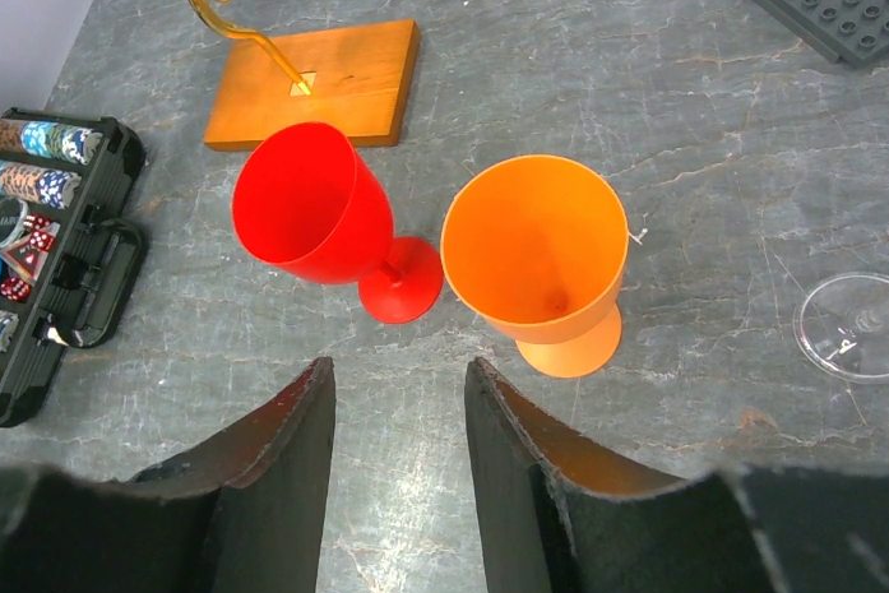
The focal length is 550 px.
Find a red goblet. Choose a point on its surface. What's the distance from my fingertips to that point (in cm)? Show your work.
Where the fingertips would meet: at (399, 367), depth ≈ 15.0 cm
Red goblet: at (311, 214), depth ≈ 36.1 cm
Ahead = object depth − fingertip depth = 36.1 − 15.0 = 21.1 cm
Right of the fingertips ≈ -6.0 cm
Down from the fingertips ≈ -7.6 cm
Straight-line distance = √(ahead² + right² + down²) = √(21.1² + (-6.0)² + (-7.6)²) = 23.2 cm
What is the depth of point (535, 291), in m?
0.343
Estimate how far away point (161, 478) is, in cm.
6.9
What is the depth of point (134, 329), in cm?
55.0
